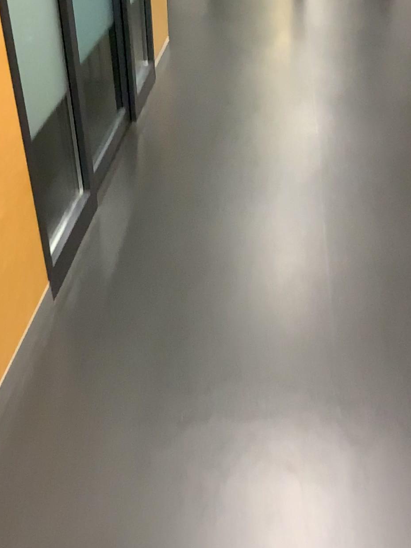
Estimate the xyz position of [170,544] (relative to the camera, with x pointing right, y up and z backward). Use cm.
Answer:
(-8, -58, -153)

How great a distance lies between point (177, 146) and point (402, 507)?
6.91ft

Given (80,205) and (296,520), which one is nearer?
(296,520)

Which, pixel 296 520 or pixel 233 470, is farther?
pixel 233 470

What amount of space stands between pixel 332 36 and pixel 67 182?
2706 millimetres

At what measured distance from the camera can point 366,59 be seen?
4140 millimetres

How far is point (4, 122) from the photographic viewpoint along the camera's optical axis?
1.82 meters

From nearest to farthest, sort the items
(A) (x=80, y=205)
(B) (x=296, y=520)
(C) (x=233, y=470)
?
(B) (x=296, y=520), (C) (x=233, y=470), (A) (x=80, y=205)

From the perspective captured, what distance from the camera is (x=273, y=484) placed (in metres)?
1.65

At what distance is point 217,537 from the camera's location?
5.04ft

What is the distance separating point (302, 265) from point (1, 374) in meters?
1.06

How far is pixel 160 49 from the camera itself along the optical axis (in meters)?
4.17

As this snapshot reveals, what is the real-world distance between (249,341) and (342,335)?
27cm

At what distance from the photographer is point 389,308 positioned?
220 cm

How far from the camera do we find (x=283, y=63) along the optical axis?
4.12 metres

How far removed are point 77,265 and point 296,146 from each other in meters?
1.27

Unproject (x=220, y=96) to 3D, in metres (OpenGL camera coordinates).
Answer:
(0.08, 0.95, -3.76)

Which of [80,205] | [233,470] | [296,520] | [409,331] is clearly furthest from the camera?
[80,205]

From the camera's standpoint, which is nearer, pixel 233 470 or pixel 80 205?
pixel 233 470

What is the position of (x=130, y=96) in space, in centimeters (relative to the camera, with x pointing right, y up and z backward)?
(-40, 95, -375)

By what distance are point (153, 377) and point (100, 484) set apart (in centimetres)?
37

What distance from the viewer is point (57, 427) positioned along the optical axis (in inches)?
70.8

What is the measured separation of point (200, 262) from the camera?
242 cm
